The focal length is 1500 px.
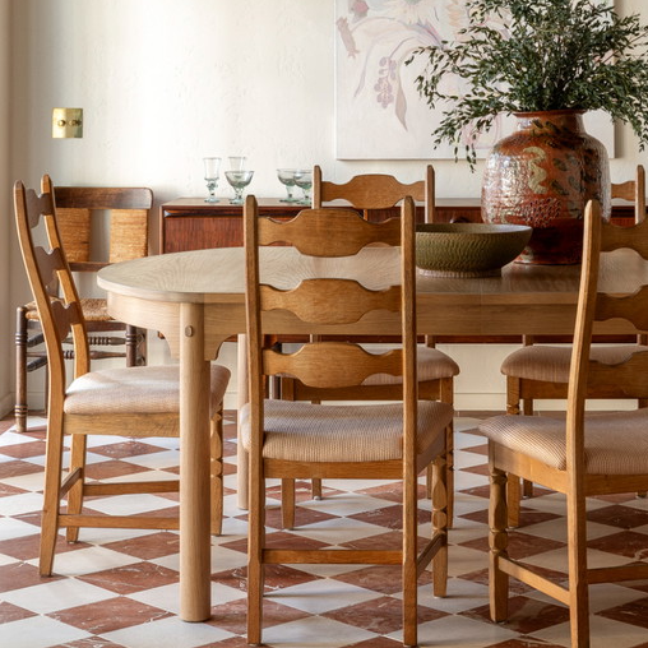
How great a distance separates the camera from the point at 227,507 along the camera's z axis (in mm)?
5028

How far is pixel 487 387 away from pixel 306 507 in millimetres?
1807

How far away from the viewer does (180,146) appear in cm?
660

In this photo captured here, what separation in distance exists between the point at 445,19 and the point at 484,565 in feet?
9.53

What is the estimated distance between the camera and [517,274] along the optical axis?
4024 mm

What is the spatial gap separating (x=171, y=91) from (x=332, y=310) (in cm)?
330

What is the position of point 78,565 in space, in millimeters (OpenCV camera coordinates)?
(-693, 684, 4401)

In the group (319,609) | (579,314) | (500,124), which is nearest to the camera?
(579,314)

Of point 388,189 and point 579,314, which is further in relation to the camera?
point 388,189

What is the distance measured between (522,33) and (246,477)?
165 cm

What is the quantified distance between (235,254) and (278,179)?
1888mm

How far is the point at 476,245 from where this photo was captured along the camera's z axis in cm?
393

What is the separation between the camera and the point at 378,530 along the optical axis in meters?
4.67

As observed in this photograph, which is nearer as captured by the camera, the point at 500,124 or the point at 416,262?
the point at 416,262

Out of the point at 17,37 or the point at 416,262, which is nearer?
the point at 416,262

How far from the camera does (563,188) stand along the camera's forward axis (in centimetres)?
411

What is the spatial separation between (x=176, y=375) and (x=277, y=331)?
82 centimetres

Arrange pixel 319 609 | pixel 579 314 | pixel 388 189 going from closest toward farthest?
1. pixel 579 314
2. pixel 319 609
3. pixel 388 189

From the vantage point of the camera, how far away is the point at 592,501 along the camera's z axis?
4946mm

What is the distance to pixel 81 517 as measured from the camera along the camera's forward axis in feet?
14.2

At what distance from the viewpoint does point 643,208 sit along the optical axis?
4800mm

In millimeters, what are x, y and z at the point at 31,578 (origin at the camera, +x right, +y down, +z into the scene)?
(-800, 697, 4274)

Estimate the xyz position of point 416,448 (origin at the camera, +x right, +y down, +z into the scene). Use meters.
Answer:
(0.22, 0.30, 3.64)
